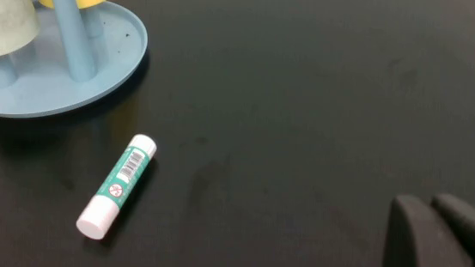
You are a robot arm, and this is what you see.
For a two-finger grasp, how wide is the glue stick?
1.7 centimeters

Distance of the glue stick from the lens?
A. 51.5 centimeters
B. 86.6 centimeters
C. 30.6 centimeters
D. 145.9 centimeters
C. 30.6 centimeters

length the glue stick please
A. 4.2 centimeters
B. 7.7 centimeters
B. 7.7 centimeters

